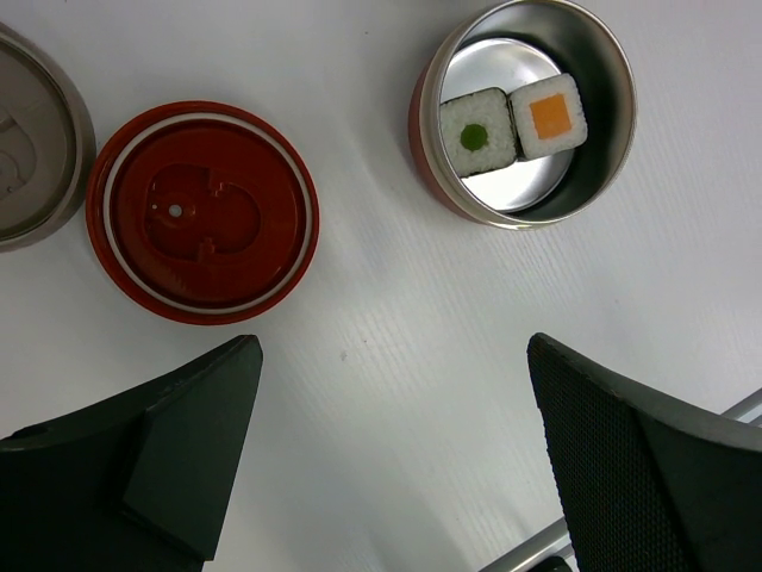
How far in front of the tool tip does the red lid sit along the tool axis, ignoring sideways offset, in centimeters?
Around 11.6 cm forward.
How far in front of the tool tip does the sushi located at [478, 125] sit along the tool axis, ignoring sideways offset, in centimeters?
Around 13.9 cm forward.
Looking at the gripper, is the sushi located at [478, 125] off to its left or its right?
Right for the sushi located at [478, 125].
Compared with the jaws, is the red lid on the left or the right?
The answer is left.
